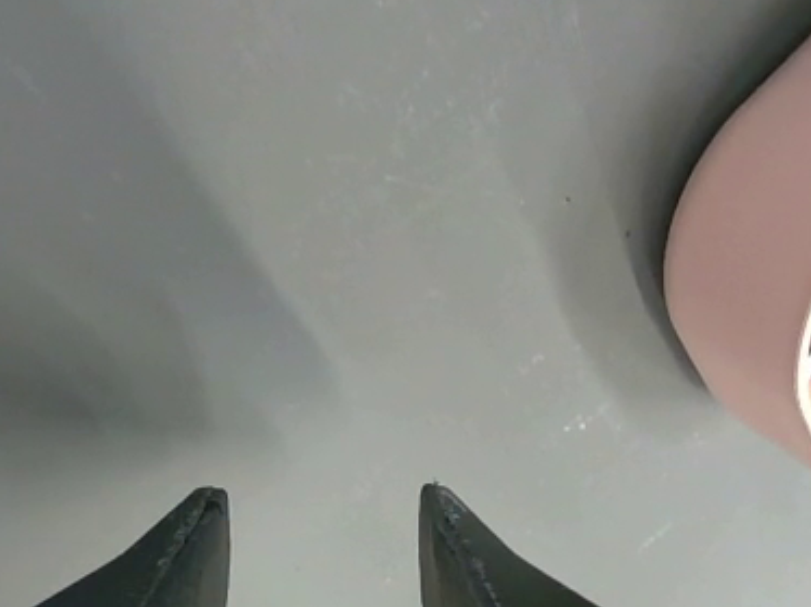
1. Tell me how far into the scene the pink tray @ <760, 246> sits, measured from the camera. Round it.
Approximately 0.16 m.
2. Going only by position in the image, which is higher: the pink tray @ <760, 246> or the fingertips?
The pink tray @ <760, 246>.
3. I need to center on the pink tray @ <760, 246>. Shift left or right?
Right!
